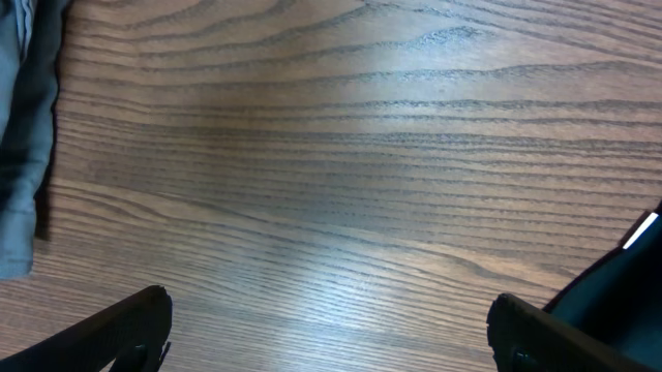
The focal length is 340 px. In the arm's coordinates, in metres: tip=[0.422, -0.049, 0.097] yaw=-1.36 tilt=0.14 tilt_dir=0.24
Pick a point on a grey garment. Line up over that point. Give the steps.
Grey garment: at (24, 113)
Where the gripper would land: (332, 190)
Gap right in the image ≈ -0.157 m
Gap up in the image ≈ 0.044 m
Image right, in the arm's axes = (cos(yaw), sin(yaw)) = (cos(-1.36), sin(-1.36)) = (0.209, -0.978)
Image up, in the arm's axes = (-sin(yaw), cos(yaw)) = (0.978, 0.209)
Move = gap right × image right + gap up × image up = -0.157 × (0.209, -0.978) + 0.044 × (0.978, 0.209) = (0.010, 0.163) m
New position = tip + move = (0.422, -0.049) + (0.010, 0.163) = (0.432, 0.114) m
Length of the move = √(0.010² + 0.163²) = 0.163 m
Lined up before moving (within 0.02 m)? 0.163 ≥ 0.02, so no
